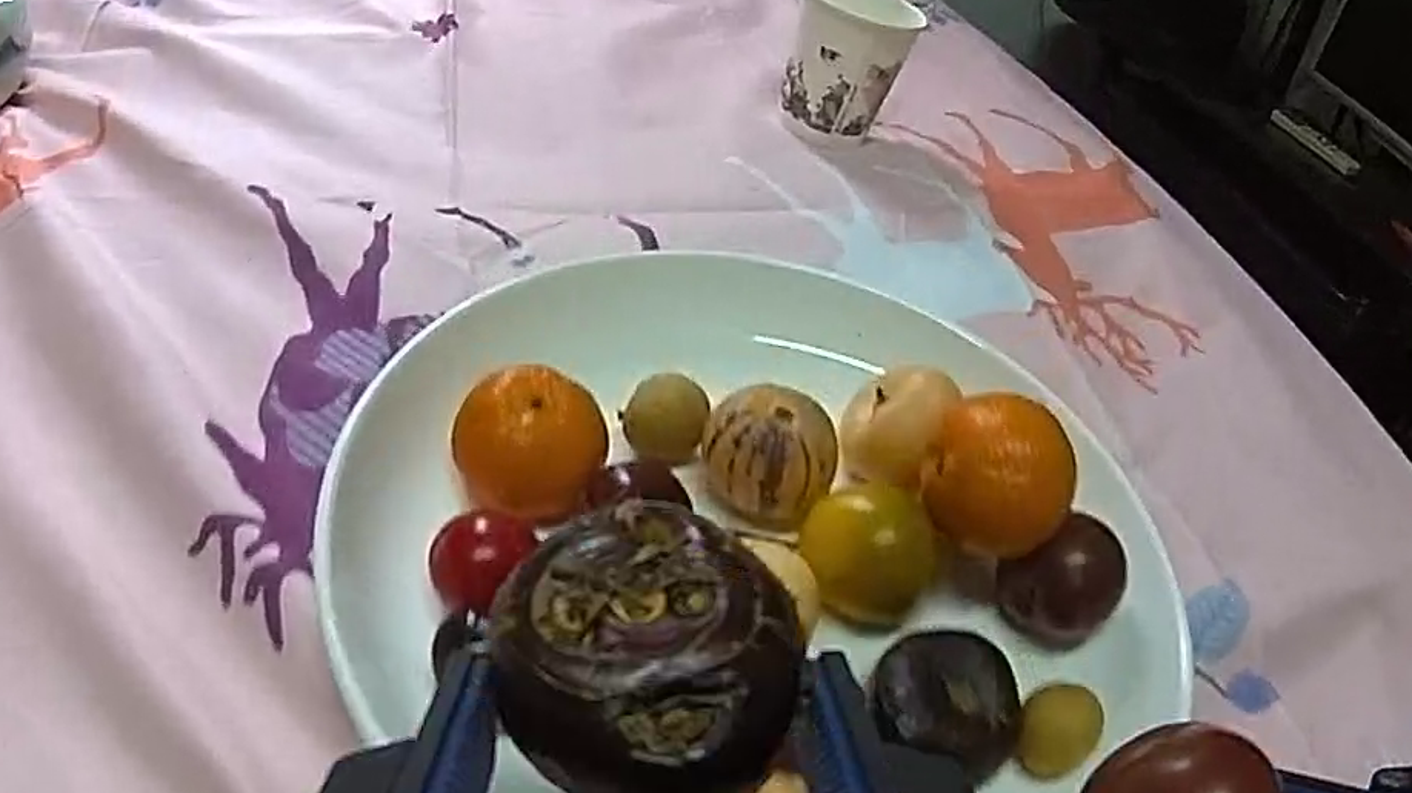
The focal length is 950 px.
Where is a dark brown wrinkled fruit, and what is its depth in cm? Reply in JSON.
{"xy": [646, 653], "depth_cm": 10.9}
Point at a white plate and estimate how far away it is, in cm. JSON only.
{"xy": [732, 320], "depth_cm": 34.0}
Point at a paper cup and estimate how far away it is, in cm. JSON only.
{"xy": [860, 29], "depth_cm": 44.2}
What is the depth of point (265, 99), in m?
0.45
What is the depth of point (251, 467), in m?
0.27
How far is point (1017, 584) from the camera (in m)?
0.26
